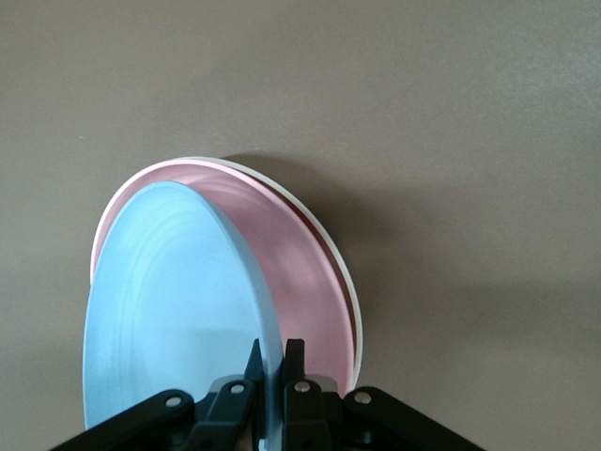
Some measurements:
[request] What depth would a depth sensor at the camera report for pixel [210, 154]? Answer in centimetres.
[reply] 23
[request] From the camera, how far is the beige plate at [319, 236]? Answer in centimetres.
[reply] 19
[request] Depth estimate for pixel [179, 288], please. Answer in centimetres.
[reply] 20
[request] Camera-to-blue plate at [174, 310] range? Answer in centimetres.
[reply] 21
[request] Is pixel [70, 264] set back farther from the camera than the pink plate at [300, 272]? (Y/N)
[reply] Y
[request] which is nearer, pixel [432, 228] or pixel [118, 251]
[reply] pixel [432, 228]
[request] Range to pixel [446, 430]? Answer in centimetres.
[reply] 9
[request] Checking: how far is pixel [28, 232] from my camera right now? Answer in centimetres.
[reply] 31
